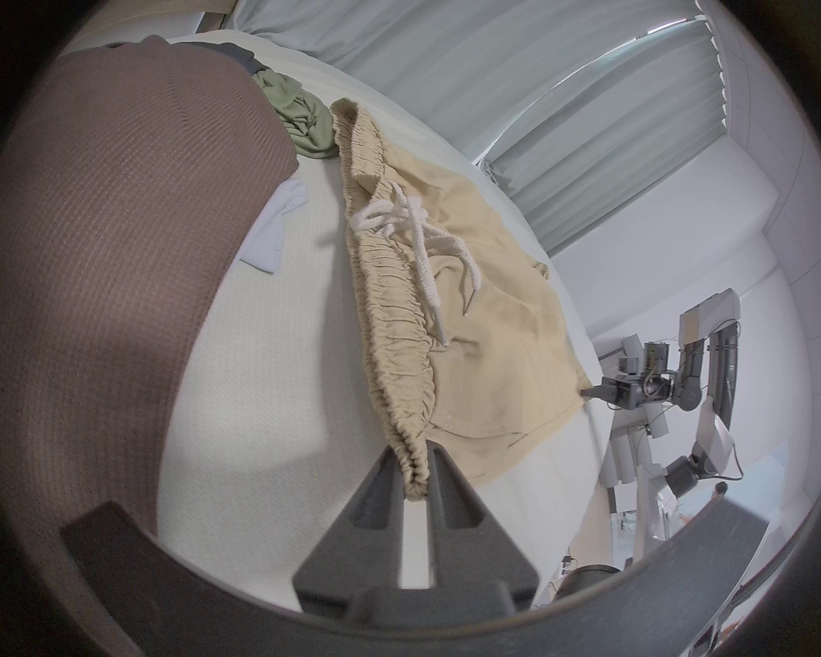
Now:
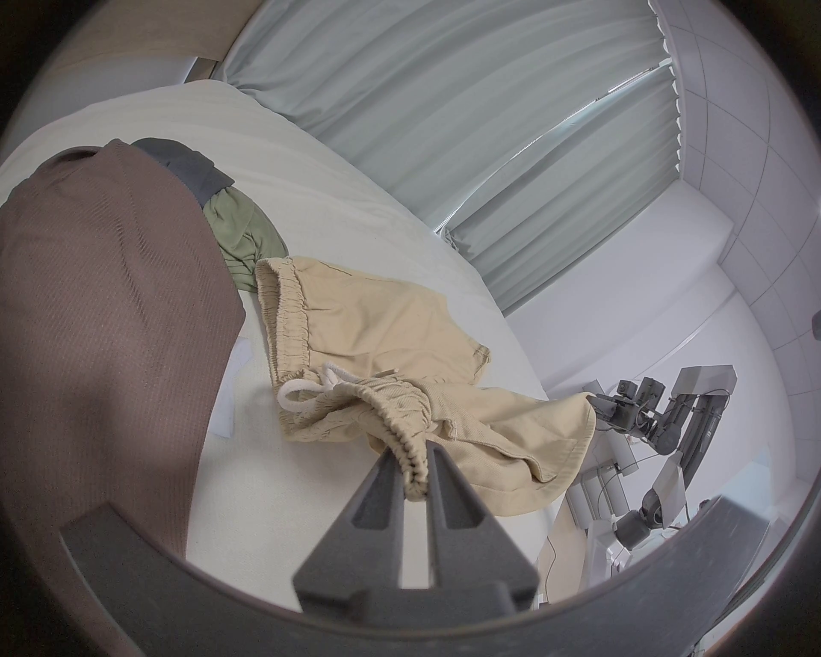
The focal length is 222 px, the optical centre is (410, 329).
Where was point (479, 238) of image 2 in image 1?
[521, 172]
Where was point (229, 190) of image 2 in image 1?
[272, 71]
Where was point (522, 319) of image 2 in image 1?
[564, 263]
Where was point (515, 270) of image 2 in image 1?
[559, 210]
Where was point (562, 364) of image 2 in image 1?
[603, 314]
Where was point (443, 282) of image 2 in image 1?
[491, 203]
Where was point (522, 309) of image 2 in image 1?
[564, 253]
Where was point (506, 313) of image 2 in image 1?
[549, 254]
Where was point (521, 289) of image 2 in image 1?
[564, 231]
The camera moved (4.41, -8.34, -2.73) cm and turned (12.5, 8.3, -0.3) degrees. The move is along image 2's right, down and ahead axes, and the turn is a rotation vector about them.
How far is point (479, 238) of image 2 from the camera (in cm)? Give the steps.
Same point in image 1: (521, 172)
Lens distortion: too large to triangulate
Depth ≈ 146.0 cm
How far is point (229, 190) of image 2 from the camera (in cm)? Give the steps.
Same point in image 1: (272, 71)
Lens distortion: too large to triangulate
Depth ≈ 18.5 cm
